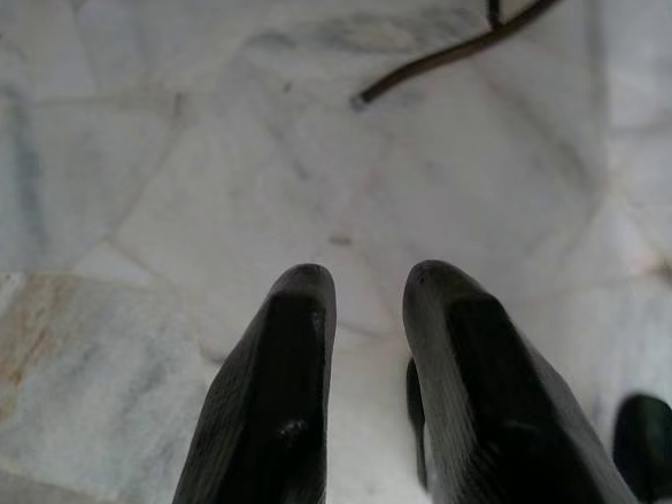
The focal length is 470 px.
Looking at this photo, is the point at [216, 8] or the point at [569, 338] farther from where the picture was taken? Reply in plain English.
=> Comparing the point at [569, 338] and the point at [216, 8], the more distant object is the point at [216, 8].
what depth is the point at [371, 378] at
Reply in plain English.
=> The camera is separated from the point at [371, 378] by 26 in.
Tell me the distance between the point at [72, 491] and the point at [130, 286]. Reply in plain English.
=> The point at [72, 491] and the point at [130, 286] are 12 in apart.
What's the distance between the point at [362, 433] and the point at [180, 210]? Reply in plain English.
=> Taking depth into account, the point at [362, 433] and the point at [180, 210] are 18 in apart.
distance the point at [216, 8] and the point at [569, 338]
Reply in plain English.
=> Measured in 3D, the distance from the point at [216, 8] to the point at [569, 338] is 32 in.
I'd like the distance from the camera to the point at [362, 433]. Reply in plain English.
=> In camera coordinates, the point at [362, 433] has a depth of 25 in.
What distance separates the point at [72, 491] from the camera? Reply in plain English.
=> The point at [72, 491] has a depth from the camera of 27 in.
